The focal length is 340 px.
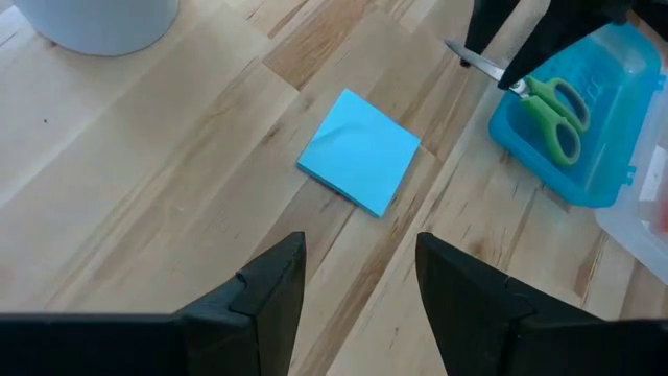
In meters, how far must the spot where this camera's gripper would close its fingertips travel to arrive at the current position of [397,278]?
0.165

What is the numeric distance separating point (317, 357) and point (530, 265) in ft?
0.669

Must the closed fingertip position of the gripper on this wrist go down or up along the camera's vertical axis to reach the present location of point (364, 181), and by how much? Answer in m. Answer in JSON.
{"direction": "up", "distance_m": 0.027}

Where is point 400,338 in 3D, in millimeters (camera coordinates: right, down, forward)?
(48, 111, 254)

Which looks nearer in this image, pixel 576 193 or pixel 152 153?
pixel 152 153

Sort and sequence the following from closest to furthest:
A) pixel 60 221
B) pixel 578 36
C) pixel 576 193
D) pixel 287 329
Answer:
1. pixel 287 329
2. pixel 60 221
3. pixel 578 36
4. pixel 576 193

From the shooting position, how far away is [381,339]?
0.250 meters

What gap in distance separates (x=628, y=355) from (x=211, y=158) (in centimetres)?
24.0

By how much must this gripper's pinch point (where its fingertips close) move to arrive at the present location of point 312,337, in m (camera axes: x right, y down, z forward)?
(-0.027, 0.083, 0.127)

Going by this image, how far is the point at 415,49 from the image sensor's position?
1.028 feet

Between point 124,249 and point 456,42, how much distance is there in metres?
0.318

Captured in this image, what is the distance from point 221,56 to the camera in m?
0.258

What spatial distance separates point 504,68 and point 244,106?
0.861ft

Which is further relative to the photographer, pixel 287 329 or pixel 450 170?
pixel 450 170

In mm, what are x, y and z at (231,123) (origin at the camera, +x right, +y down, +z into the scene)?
(-78, -50, 249)

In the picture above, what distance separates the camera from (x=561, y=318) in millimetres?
58

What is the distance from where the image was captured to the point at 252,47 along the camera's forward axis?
0.267m

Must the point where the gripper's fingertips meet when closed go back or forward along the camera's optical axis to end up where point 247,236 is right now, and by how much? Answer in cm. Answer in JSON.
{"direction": "forward", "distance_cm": 12.7}

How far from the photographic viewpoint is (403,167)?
0.275 meters

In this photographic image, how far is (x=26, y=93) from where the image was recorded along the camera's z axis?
215 mm

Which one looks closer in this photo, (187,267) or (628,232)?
(187,267)

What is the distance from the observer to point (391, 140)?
0.276 m

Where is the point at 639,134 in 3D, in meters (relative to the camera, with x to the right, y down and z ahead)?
(0.282, -0.053, 0.311)

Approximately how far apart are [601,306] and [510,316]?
1.130 ft

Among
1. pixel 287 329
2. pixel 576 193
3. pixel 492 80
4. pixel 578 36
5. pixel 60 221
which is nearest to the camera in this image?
pixel 287 329

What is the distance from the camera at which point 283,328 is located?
76 millimetres

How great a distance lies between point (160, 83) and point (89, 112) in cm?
4.9
